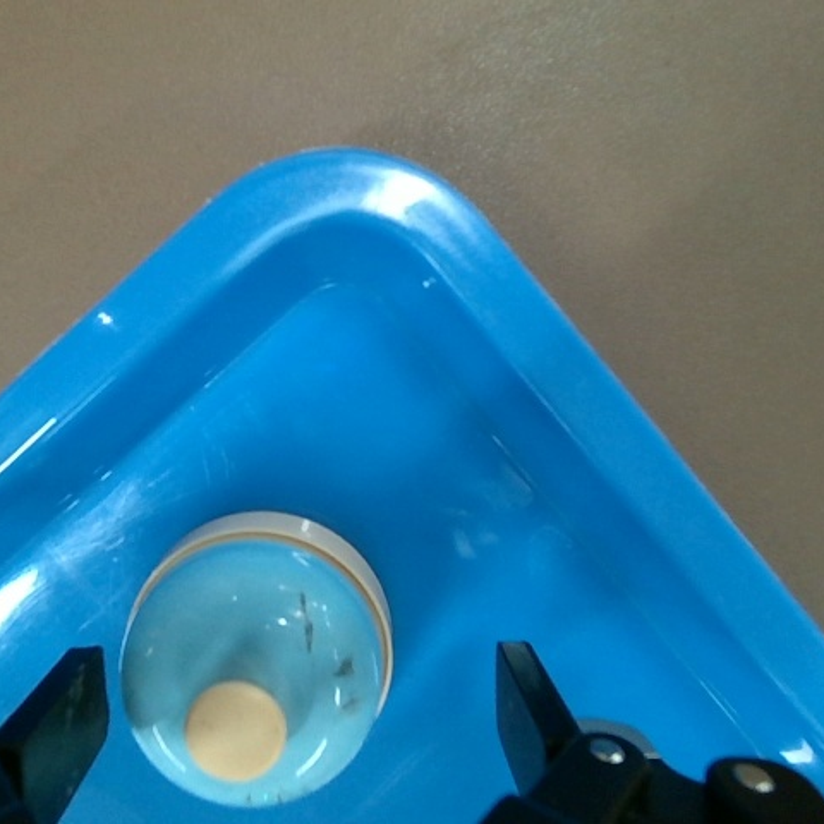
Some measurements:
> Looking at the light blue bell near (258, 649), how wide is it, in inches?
About 2.3 in, judging by the image.
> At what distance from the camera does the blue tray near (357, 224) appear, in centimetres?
Around 12.9 cm.
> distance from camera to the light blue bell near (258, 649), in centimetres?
About 13.2 cm.
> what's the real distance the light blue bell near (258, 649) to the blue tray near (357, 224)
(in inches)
About 3.4 in apart.
